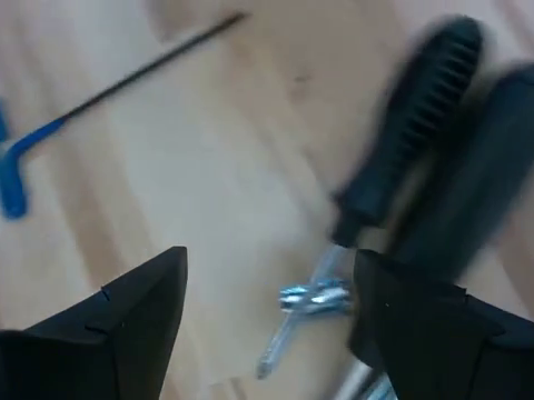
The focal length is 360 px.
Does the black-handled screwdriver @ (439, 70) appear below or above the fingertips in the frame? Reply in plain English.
The black-handled screwdriver @ (439, 70) appears above the fingertips in the frame.

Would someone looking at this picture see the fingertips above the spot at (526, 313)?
Yes.

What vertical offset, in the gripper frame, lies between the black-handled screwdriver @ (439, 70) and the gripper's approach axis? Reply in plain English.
Go 0.056 m up.

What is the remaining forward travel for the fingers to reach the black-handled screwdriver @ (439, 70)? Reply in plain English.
Still 0.037 m.

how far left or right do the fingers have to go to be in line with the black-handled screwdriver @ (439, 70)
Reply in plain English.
0.060 m right to line up with the black-handled screwdriver @ (439, 70).

